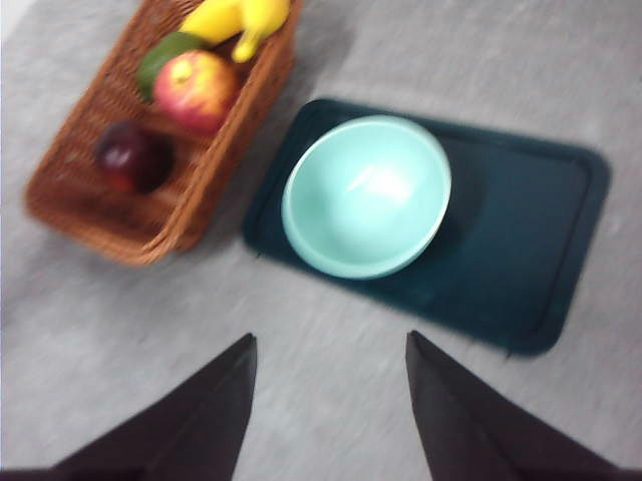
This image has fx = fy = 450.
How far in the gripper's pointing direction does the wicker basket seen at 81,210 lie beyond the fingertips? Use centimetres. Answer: Around 32.3 cm forward.
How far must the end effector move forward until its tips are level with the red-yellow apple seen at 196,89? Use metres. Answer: About 0.308 m, forward only.
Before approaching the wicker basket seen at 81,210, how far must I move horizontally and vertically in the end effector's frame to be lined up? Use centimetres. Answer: To line the gripper up with the wicker basket seen at 81,210 in its own frame, it should move 24.3 cm to the left and 6.4 cm down.
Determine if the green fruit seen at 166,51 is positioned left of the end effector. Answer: Yes.
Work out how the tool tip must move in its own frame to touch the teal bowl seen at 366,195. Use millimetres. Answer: The fingertips will meet the teal bowl seen at 366,195 after a gripper-frame move of 31 mm to the right, 30 mm down and 257 mm forward.
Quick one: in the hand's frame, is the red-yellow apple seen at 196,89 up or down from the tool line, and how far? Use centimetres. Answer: In the gripper's own frame, the vertical correction needed to align with the red-yellow apple seen at 196,89 is 5.1 cm up.
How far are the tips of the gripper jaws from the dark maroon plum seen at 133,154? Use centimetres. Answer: About 35.1 cm from the dark maroon plum seen at 133,154.
